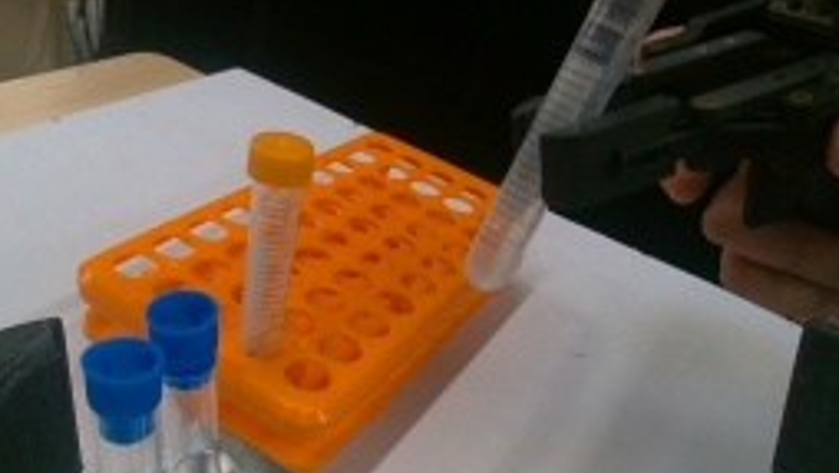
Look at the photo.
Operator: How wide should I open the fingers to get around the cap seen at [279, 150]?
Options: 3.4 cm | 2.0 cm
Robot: 2.0 cm
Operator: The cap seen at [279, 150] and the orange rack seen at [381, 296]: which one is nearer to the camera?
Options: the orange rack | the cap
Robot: the cap
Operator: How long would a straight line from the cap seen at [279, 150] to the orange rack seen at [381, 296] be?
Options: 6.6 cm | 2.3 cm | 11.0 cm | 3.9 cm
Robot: 11.0 cm
